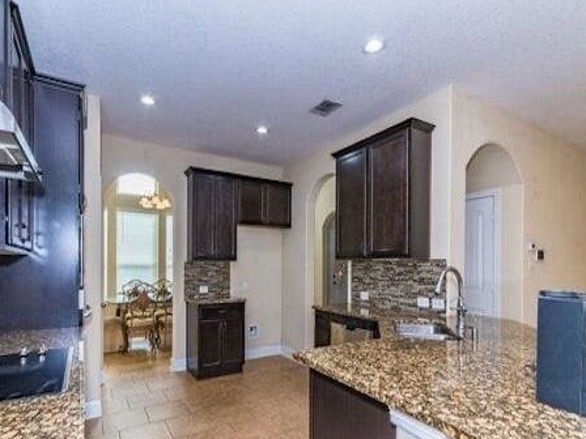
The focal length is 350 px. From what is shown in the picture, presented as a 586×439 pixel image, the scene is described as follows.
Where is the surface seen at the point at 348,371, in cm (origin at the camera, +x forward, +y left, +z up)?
(132, -21, -59)

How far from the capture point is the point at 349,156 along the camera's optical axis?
3732 mm

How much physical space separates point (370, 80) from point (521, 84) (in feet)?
4.06

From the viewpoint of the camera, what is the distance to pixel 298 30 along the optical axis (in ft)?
7.57

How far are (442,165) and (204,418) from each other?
120 inches

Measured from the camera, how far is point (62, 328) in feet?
8.10

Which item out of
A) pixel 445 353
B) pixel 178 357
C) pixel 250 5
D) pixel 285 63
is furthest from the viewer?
pixel 178 357

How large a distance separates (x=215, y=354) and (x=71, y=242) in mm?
2211

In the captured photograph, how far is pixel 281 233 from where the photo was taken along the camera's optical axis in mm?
5435

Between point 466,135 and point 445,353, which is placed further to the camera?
point 466,135

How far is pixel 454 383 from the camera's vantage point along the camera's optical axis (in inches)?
47.2

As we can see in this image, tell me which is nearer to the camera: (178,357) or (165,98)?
(165,98)

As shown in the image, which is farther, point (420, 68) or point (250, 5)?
point (420, 68)

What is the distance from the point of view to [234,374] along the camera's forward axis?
4.14 m

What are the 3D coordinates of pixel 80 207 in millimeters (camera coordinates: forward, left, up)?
(2660, 1654, 87)

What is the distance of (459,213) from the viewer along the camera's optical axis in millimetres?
3076

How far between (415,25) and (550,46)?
99 cm

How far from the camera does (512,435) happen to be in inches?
33.2

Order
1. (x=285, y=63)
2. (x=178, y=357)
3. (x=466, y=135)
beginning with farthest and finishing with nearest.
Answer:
(x=178, y=357) → (x=466, y=135) → (x=285, y=63)

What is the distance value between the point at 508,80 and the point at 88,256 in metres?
3.87

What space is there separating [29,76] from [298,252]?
3528mm

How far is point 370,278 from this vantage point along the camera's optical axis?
394cm

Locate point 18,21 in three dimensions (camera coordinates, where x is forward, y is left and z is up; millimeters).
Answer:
(1882, 1463, 1046)
